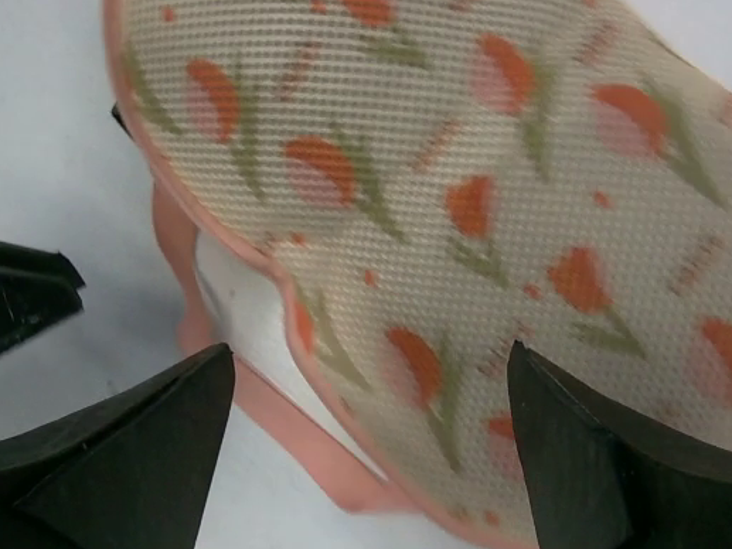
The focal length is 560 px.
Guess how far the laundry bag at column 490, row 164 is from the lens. approx. 179 mm
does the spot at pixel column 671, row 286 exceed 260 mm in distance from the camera nope
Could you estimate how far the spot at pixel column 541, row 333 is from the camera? approx. 177 mm
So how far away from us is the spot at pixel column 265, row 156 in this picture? approx. 190 mm
